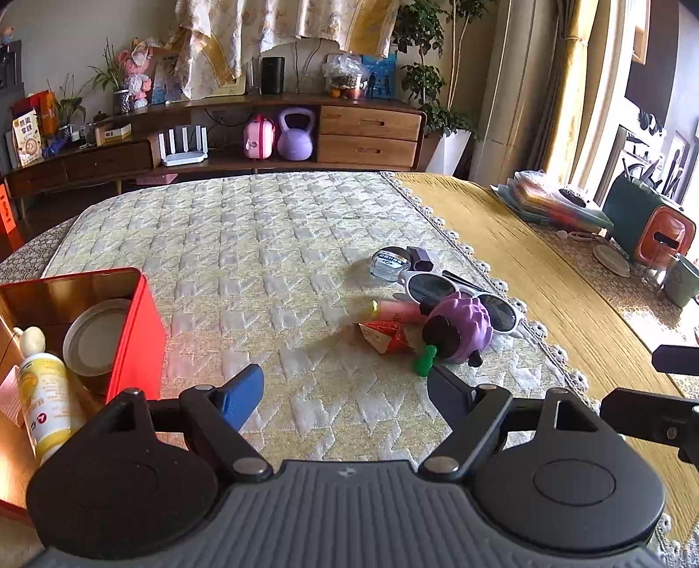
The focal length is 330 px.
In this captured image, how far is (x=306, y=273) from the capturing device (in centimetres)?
31.7

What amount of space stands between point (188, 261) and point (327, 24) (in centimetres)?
153.4

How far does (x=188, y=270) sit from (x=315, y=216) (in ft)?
0.575

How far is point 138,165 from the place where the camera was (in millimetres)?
1328

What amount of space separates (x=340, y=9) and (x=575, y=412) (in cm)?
178.2

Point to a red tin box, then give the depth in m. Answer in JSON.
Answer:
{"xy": [140, 323], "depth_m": 0.181}

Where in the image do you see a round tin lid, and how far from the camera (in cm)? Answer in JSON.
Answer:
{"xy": [96, 337], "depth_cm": 18.9}

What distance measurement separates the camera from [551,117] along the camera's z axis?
1.230 metres

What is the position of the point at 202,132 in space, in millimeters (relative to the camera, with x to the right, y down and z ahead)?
(-731, -808, 1415)

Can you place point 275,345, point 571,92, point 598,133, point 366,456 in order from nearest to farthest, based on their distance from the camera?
point 366,456
point 275,345
point 571,92
point 598,133

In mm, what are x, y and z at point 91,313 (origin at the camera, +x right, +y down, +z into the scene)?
(-202, 17, 202)

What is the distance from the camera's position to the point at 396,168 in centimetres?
158.5

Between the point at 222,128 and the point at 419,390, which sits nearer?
the point at 419,390

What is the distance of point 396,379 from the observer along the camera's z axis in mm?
232

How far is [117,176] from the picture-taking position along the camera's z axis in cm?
132.3

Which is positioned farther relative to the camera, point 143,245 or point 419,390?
point 143,245

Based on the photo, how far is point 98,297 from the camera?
206 millimetres

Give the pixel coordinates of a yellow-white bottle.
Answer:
(44, 393)

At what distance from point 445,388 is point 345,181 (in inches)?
17.72

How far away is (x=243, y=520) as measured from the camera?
0.143 ft
